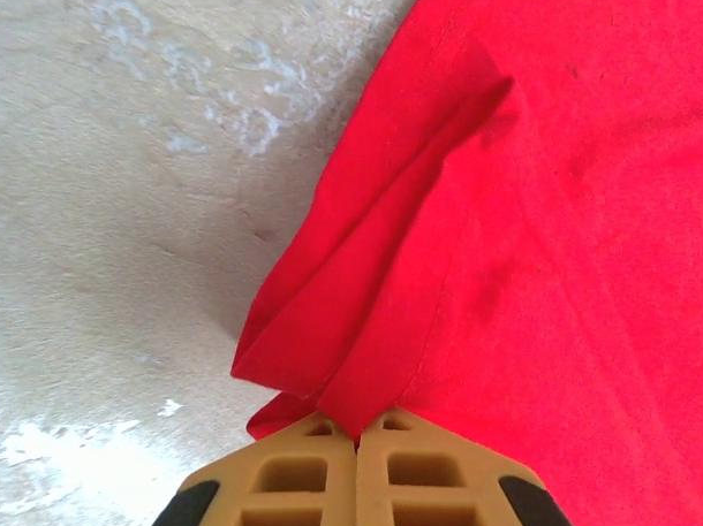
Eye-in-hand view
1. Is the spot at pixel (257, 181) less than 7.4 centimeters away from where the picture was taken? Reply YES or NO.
NO
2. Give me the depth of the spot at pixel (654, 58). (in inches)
The depth is 6.7 inches.
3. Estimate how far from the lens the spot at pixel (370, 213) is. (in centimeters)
Roughly 12.6 centimeters from the viewpoint.
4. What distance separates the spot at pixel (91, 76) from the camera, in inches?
3.9 inches, roughly.
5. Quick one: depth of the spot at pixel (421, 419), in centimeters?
8.2 centimeters.
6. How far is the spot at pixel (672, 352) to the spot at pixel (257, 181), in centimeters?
I'd say 18.9 centimeters.
